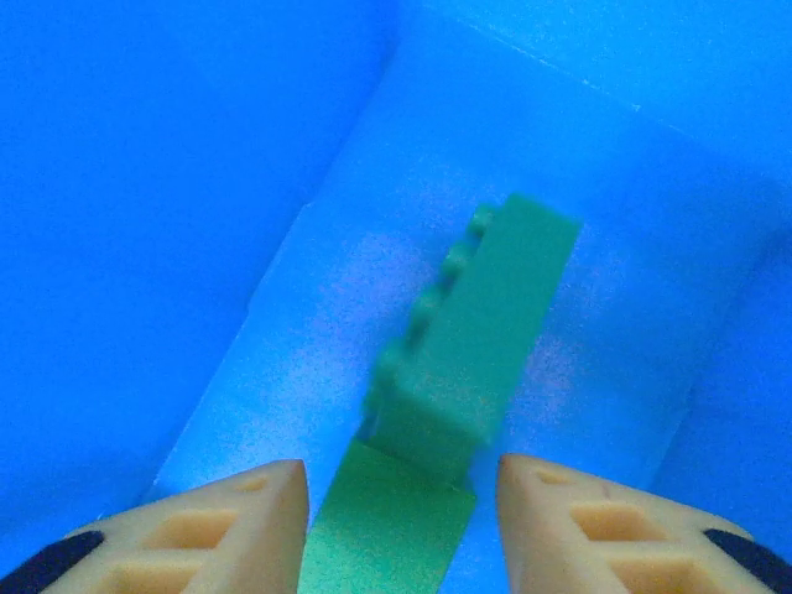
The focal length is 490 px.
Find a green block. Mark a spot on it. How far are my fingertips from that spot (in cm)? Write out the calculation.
Where the fingertips would meet: pixel (403, 480), depth ≈ 9.3 cm
Green block: pixel (386, 532), depth ≈ 10.7 cm
Ahead = object depth − fingertip depth = 10.7 − 9.3 = 1.4 cm
Right of the fingertips ≈ -0.3 cm
Down from the fingertips ≈ 1.7 cm
Total distance = √(ahead² + right² + down²) = √(1.4² + (-0.3)² + 1.7²) = 2.2 cm
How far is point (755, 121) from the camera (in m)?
0.125
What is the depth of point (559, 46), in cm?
13.8
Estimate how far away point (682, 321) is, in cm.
14.1
